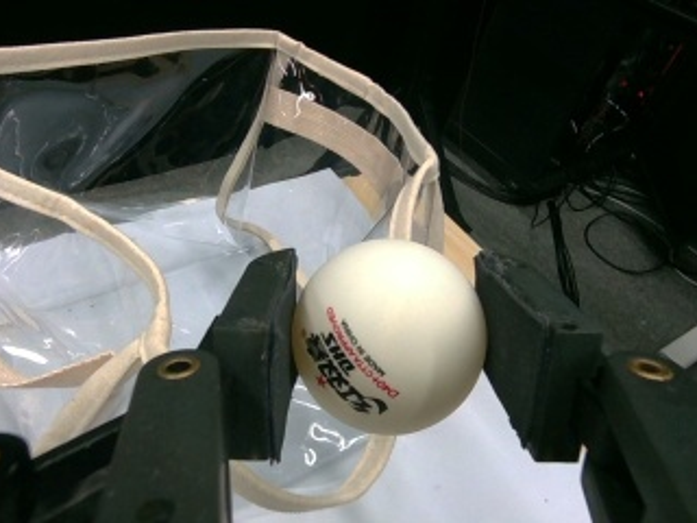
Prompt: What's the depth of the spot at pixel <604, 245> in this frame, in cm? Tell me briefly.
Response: From where the picture was taken, the spot at pixel <604, 245> is about 150.0cm away.

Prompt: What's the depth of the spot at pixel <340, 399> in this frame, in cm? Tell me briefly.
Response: From where the picture was taken, the spot at pixel <340, 399> is about 8.7cm away.

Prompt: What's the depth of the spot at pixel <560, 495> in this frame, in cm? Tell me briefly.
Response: From where the picture was taken, the spot at pixel <560, 495> is about 31.6cm away.

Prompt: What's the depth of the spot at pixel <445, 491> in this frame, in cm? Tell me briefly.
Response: From where the picture was taken, the spot at pixel <445, 491> is about 30.7cm away.

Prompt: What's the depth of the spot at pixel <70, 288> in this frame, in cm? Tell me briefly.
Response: From where the picture was taken, the spot at pixel <70, 288> is about 36.9cm away.

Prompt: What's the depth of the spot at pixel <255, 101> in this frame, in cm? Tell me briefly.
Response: From where the picture was taken, the spot at pixel <255, 101> is about 33.2cm away.

